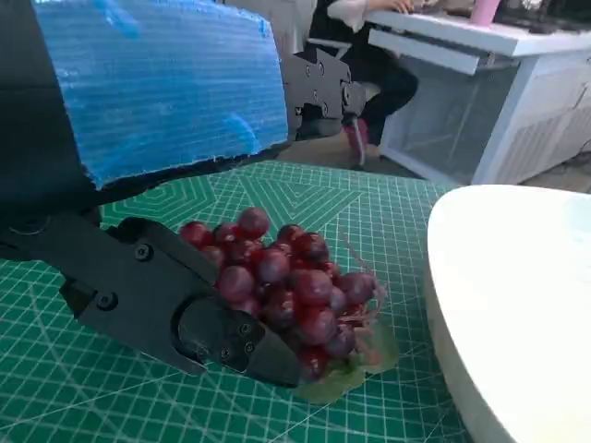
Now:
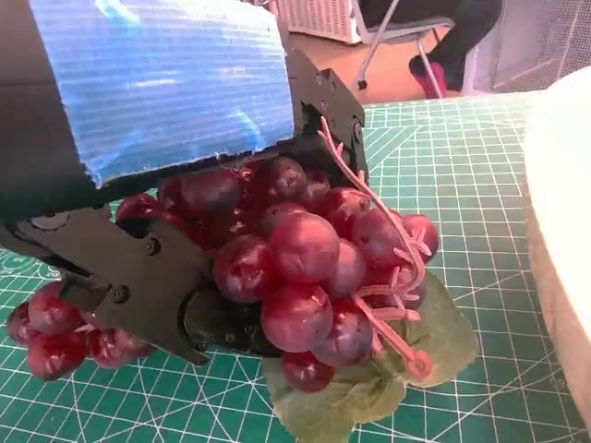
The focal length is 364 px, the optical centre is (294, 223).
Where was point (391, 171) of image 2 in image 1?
[344, 222]
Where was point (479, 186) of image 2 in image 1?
[398, 242]
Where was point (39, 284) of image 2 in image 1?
hidden
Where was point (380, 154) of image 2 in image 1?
[334, 208]
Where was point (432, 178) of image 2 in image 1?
[370, 231]
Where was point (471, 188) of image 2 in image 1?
[393, 242]
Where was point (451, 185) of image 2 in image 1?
[381, 238]
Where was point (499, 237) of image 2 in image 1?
[407, 275]
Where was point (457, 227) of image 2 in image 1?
[384, 266]
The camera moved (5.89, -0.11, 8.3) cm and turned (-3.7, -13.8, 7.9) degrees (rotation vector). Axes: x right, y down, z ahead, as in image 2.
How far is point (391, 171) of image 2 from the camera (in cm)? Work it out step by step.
Same point in image 1: (344, 222)
Lens distortion: small
With the camera's turn undone = (344, 222) rotated by (3.7, 13.8, -7.9) degrees = (436, 184)
Shift in x = 436 - 391 = 45 px
Pixels from centre = 436 - 294 = 142 px
Depth = (focal length × move right - pixels from centre × move ahead) / shift = (364 × 5.89 - 142 × 8.3) / 45 = (2143.96 - 1178.6) / 45 = 965.36 / 45 = 21.5 cm
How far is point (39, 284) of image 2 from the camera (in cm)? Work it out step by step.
Same point in image 1: hidden, so can't triangulate
Depth by eye ≈ 19.5 cm
